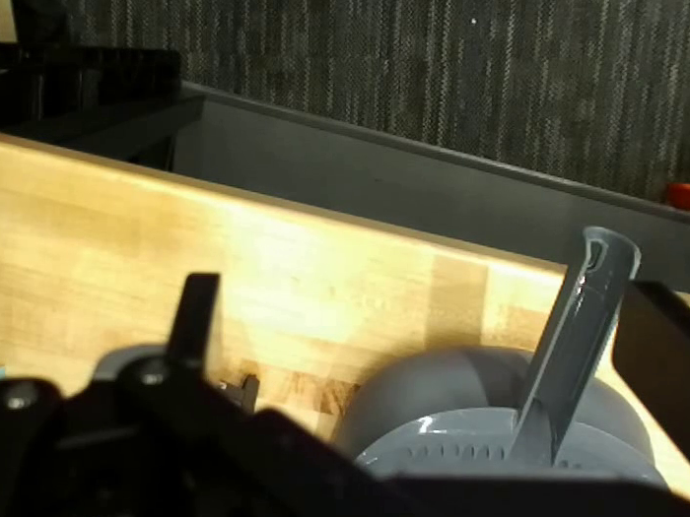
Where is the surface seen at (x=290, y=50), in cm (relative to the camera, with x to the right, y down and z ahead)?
(-11.0, -41.7, 142.3)

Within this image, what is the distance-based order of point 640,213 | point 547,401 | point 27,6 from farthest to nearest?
point 640,213 > point 27,6 > point 547,401

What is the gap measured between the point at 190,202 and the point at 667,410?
0.36 metres

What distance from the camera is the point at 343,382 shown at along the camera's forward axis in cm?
50.0

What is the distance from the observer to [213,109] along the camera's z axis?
134.3 centimetres

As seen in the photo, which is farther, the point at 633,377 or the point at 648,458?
the point at 648,458

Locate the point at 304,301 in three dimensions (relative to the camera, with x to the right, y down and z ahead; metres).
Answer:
(-0.028, 0.029, 0.484)

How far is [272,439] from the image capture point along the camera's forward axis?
0.09 m

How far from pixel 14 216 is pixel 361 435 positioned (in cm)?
26.6

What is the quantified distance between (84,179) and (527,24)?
1179mm

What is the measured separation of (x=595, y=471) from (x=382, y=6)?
115.5 centimetres

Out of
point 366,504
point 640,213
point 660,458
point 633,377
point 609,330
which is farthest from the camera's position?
point 640,213

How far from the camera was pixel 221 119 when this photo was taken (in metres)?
1.35

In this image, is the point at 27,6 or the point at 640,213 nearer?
the point at 27,6

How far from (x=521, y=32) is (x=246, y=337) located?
3.757 feet

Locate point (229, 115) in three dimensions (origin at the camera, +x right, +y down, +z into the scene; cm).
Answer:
(-22.2, -27.3, 135.4)

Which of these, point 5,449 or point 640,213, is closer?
point 5,449

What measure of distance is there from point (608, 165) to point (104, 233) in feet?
4.16

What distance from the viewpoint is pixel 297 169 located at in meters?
1.36

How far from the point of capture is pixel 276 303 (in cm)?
48.4

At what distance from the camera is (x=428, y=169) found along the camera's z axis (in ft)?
4.54

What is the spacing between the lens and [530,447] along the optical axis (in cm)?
43.0

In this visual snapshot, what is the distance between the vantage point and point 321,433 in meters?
0.51
